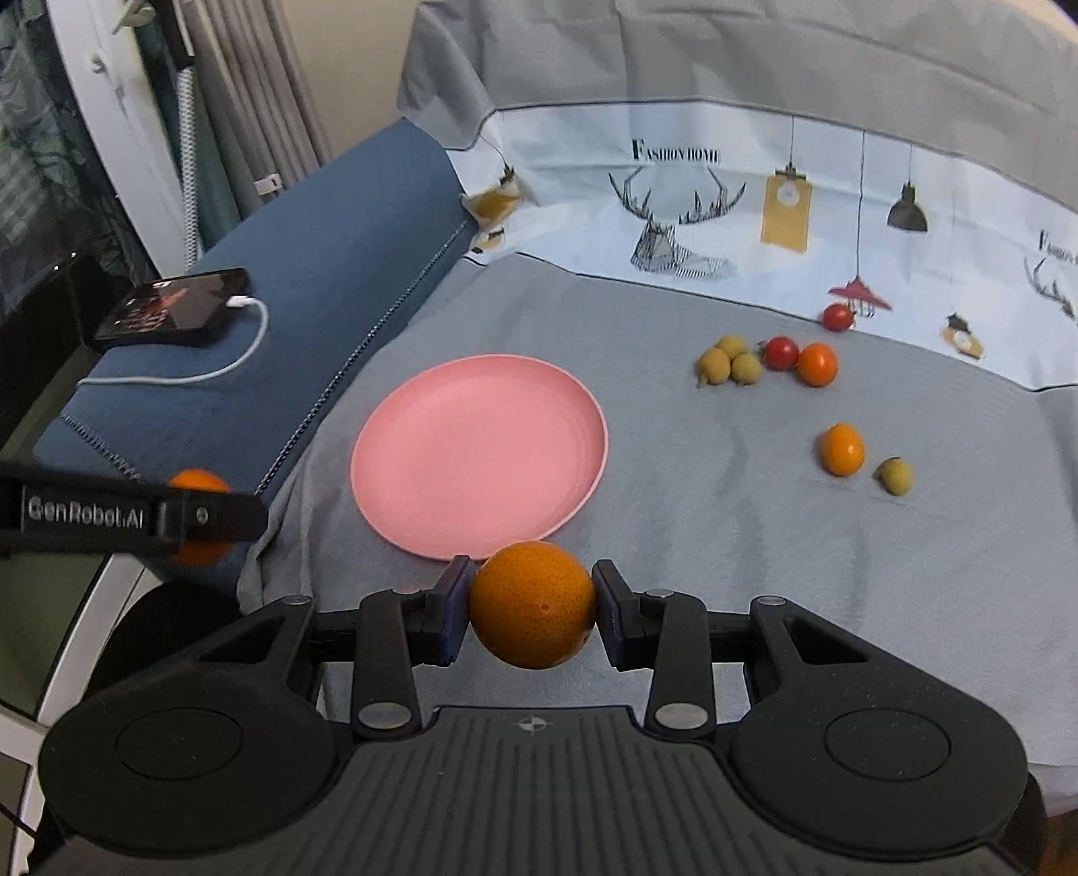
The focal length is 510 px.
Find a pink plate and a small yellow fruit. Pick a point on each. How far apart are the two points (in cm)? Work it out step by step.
Pink plate: at (477, 457), depth ≈ 39.1 cm
Small yellow fruit: at (896, 472), depth ≈ 31.9 cm
Gap in the image plane ≈ 32.6 cm
Depth gap = 39.1 - 31.9 = 7.2 cm
Total distance = √(gap in the image plane² + depth gap²) = √(32.6² + 7.2²) = 33.4 cm
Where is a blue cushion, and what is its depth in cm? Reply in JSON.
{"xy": [350, 251], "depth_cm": 42.9}
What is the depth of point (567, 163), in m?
0.60
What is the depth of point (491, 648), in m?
0.12
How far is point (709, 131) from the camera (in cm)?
50.5
